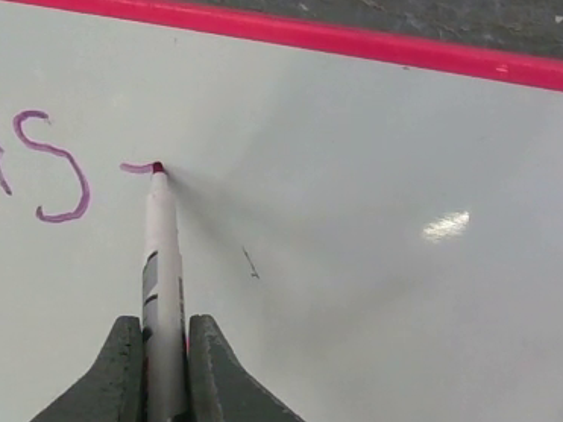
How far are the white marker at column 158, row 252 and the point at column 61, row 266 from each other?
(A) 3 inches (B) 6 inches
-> A
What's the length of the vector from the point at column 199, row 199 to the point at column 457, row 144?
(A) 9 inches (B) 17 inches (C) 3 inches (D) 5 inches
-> C
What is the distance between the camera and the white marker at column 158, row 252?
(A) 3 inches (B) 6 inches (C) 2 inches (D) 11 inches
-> B
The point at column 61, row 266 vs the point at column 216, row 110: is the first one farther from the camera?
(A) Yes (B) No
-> A
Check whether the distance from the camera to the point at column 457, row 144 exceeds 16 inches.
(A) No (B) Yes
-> A
